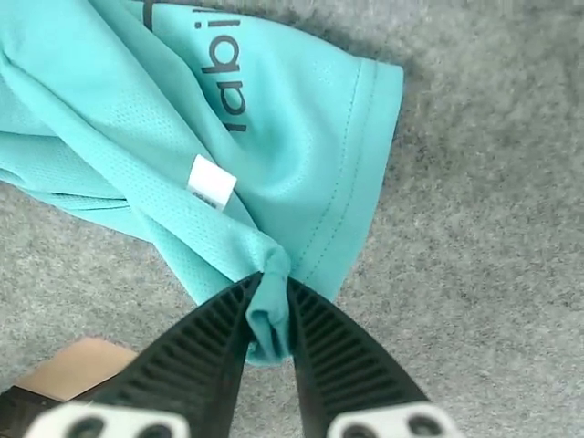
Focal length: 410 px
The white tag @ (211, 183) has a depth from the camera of 5.7 inches.
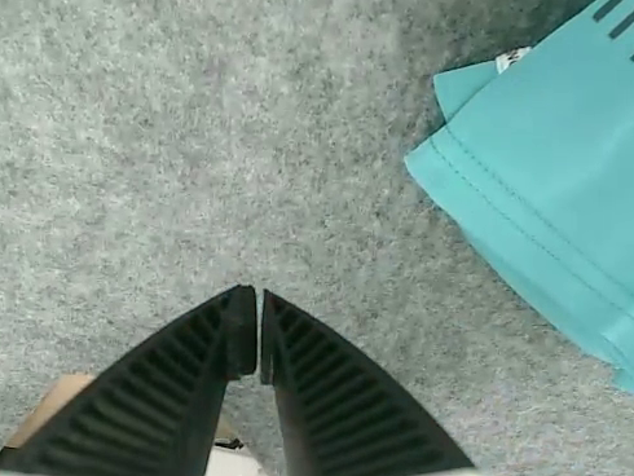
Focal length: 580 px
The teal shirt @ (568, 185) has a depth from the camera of 6.9 inches.
